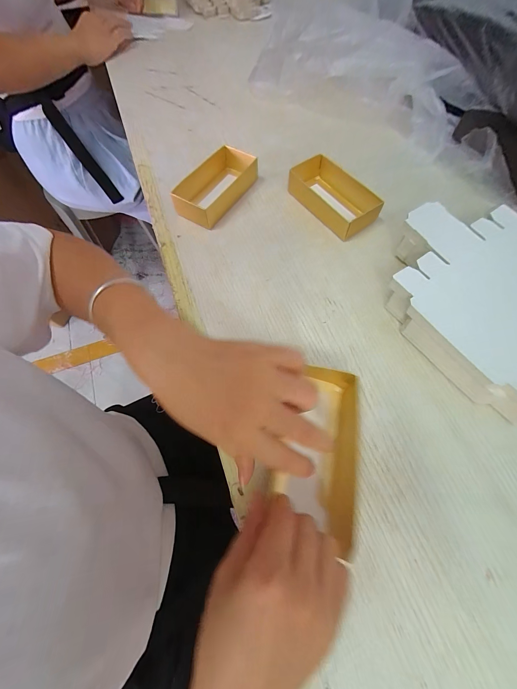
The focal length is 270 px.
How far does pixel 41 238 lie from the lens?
0.796 feet

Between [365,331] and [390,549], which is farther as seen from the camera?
[365,331]

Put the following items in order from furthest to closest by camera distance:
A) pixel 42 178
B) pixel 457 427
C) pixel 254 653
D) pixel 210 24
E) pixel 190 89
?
pixel 42 178, pixel 210 24, pixel 190 89, pixel 457 427, pixel 254 653

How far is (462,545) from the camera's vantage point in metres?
0.21

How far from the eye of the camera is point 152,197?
375 millimetres

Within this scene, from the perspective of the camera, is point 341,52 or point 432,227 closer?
point 432,227

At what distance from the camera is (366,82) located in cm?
38.4

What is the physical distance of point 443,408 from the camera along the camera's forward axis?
24.9 centimetres

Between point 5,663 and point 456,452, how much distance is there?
1.074ft

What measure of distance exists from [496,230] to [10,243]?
17.99 inches

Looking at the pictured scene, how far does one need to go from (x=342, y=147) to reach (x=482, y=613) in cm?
57.9

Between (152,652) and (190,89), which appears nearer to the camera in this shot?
(152,652)

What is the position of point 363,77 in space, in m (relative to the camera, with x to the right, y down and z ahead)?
(0.146, -0.372, 0.376)

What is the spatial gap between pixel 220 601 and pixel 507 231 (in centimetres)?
40.9

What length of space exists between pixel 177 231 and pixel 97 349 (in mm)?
932

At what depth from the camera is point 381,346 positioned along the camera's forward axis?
0.914 ft

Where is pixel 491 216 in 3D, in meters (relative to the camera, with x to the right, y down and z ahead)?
(0.251, -0.137, 0.290)

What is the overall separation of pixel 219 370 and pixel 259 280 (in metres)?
0.17

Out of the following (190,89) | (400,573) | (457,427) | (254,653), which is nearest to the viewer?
(254,653)

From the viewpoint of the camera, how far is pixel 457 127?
365 millimetres

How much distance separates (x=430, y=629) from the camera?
189 millimetres

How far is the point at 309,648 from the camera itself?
5.58 inches

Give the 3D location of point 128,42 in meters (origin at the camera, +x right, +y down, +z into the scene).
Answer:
(-0.270, -0.627, 0.559)
